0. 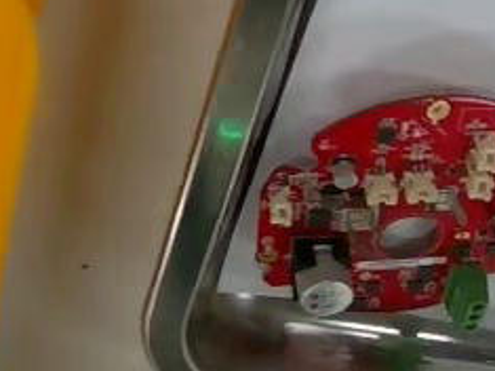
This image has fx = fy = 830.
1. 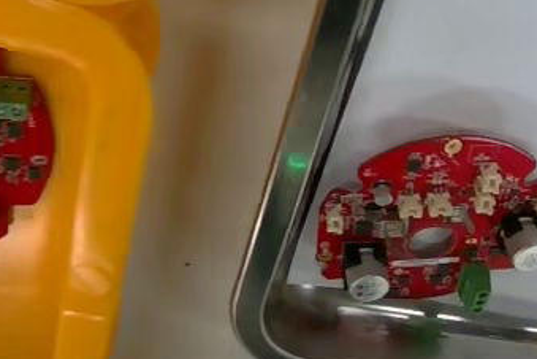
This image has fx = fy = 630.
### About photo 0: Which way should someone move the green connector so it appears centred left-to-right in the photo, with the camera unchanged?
left

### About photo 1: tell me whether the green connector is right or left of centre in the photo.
right

